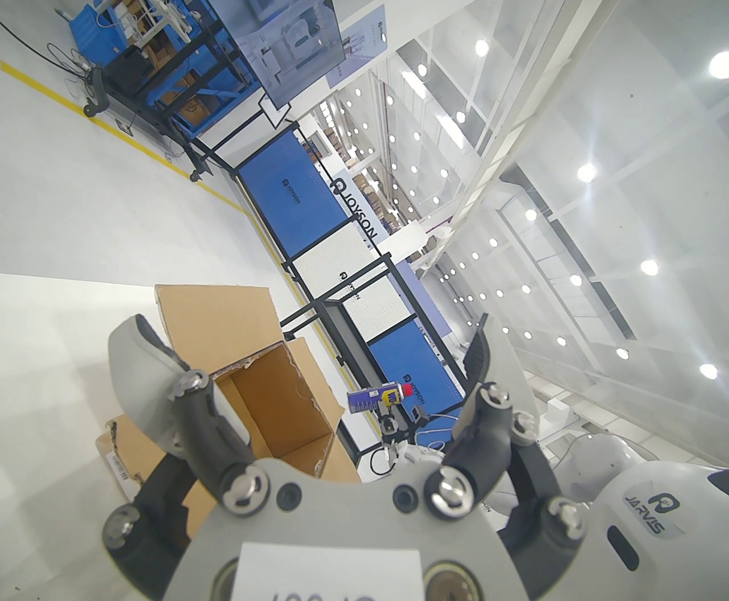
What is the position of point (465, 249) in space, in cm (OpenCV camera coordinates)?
(279.3, -133.7, 649.4)

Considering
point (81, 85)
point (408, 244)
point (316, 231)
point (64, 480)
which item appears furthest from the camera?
point (408, 244)

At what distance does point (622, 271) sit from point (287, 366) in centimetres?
568.7

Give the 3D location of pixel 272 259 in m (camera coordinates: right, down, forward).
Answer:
(-0.892, -0.533, 3.196)

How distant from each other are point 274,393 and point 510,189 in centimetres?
597.9

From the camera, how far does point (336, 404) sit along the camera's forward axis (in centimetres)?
68.5

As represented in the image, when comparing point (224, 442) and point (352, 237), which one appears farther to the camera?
point (352, 237)

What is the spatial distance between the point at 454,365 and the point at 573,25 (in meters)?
4.119

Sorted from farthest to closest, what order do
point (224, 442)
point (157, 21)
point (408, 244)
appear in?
point (408, 244)
point (157, 21)
point (224, 442)

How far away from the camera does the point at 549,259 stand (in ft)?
16.503

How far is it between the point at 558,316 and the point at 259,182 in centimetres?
612.3

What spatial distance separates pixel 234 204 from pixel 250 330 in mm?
3132

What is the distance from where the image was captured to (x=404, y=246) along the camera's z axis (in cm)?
538.4

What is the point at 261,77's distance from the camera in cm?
219.3

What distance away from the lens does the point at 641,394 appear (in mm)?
4423

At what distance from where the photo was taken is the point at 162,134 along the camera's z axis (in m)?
2.384

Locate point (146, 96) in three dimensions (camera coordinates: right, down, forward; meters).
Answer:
(-1.591, -1.647, 2.002)

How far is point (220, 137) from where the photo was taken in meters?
3.108

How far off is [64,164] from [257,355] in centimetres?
162.8

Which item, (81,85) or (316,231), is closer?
(81,85)

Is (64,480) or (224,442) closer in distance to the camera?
(224,442)

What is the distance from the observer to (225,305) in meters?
0.411

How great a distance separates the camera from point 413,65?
4.285 metres
